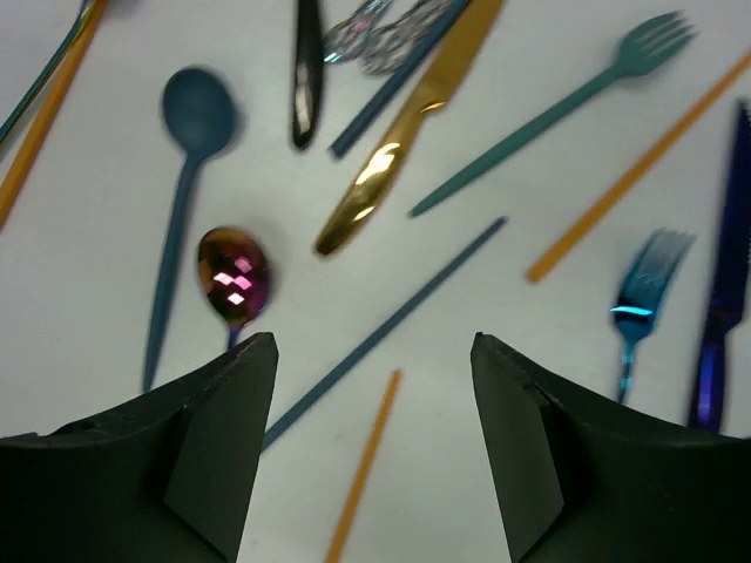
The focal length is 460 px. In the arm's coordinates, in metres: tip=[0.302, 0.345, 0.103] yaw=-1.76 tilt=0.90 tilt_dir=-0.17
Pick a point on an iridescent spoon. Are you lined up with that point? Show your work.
Iridescent spoon: at (232, 266)
Where the gripper would land if lowered vertically: (379, 327)
Gap right in the picture ≈ -0.069 m
Gap up in the picture ≈ 0.030 m
Picture right, in the arm's axes = (cos(yaw), sin(yaw)) = (cos(-1.76), sin(-1.76)) = (-0.188, -0.982)
Picture up, in the arm's axes = (-sin(yaw), cos(yaw)) = (0.982, -0.188)
Move = gap right × picture right + gap up × picture up = -0.069 × (-0.188, -0.982) + 0.030 × (0.982, -0.188) = (0.042, 0.062) m
Goal = tip + move = (0.302, 0.345) + (0.042, 0.062) = (0.344, 0.407) m
Distance to move = √(0.042² + 0.062²) = 0.075 m
Lined up (within 0.02 m)? 0.075 ≥ 0.02, so no
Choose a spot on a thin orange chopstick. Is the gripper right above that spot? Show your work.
Thin orange chopstick: at (554, 255)
Where the gripper would land if lowered vertically: (379, 327)
Gap right in the picture ≈ 0.092 m
Gap up in the picture ≈ 0.037 m
Picture right, in the arm's axes = (cos(yaw), sin(yaw)) = (cos(-1.76), sin(-1.76)) = (-0.188, -0.982)
Picture up, in the arm's axes = (-sin(yaw), cos(yaw)) = (0.982, -0.188)
Move = gap right × picture right + gap up × picture up = 0.092 × (-0.188, -0.982) + 0.037 × (0.982, -0.188) = (0.019, -0.097) m
Goal = tip + move = (0.302, 0.345) + (0.019, -0.097) = (0.321, 0.248) m
Distance to move = √(0.019² + (-0.097)²) = 0.099 m
Lined up (within 0.02 m)? 0.099 ≥ 0.02, so no
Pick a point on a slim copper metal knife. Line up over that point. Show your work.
Slim copper metal knife: at (434, 90)
Where the gripper would land if lowered vertically: (379, 327)
Gap right in the picture ≈ 0.030 m
Gap up in the picture ≈ 0.124 m
Picture right, in the arm's axes = (cos(yaw), sin(yaw)) = (cos(-1.76), sin(-1.76)) = (-0.188, -0.982)
Picture up, in the arm's axes = (-sin(yaw), cos(yaw)) = (0.982, -0.188)
Move = gap right × picture right + gap up × picture up = 0.030 × (-0.188, -0.982) + 0.124 × (0.982, -0.188) = (0.116, -0.053) m
Goal = tip + move = (0.302, 0.345) + (0.116, -0.053) = (0.418, 0.292) m
Distance to move = √(0.116² + (-0.053)²) = 0.128 m
Lined up before the move (within 0.02 m)? 0.128 ≥ 0.02, so no
